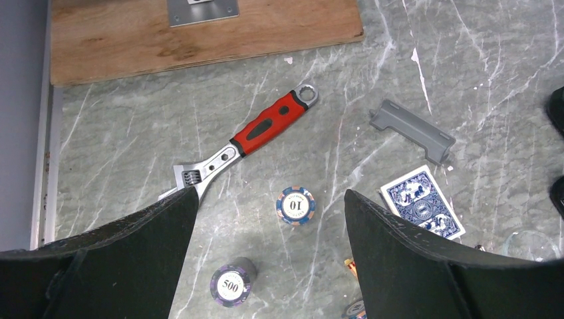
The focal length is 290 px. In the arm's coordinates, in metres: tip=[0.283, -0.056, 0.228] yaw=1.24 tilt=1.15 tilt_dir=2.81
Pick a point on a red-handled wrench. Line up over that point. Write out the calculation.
Red-handled wrench: at (196, 174)
Going straight down, the gripper lands at: (277, 220)
Offset right in the image: about -0.103 m
Offset up in the image: about 0.056 m
Image right, in the arm's axes = (cos(yaw), sin(yaw)) = (cos(1.24), sin(1.24)) = (0.325, 0.946)
Image up, in the arm's axes = (-sin(yaw), cos(yaw)) = (-0.946, 0.325)
Move = offset right * image right + offset up * image up = -0.103 * (0.325, 0.946) + 0.056 * (-0.946, 0.325) = (-0.086, -0.079) m
Goal = tip + move = (0.283, -0.056) + (-0.086, -0.079) = (0.197, -0.135) m
Distance to move = sqrt((-0.086)^2 + (-0.079)^2) = 0.117 m
Lined up before moving (within 0.02 m)? 0.117 >= 0.02, so no
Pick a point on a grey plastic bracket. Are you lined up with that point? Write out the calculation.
Grey plastic bracket: at (394, 117)
Going straight down, the gripper lands at: (277, 220)
Offset right in the image: about 0.153 m
Offset up in the image: about 0.133 m
Image right, in the arm's axes = (cos(yaw), sin(yaw)) = (cos(1.24), sin(1.24)) = (0.325, 0.946)
Image up, in the arm's axes = (-sin(yaw), cos(yaw)) = (-0.946, 0.325)
Move = offset right * image right + offset up * image up = 0.153 * (0.325, 0.946) + 0.133 * (-0.946, 0.325) = (-0.076, 0.188) m
Goal = tip + move = (0.283, -0.056) + (-0.076, 0.188) = (0.207, 0.132) m
Distance to move = sqrt((-0.076)^2 + 0.188^2) = 0.203 m
Lined up (within 0.02 m)? 0.203 >= 0.02, so no
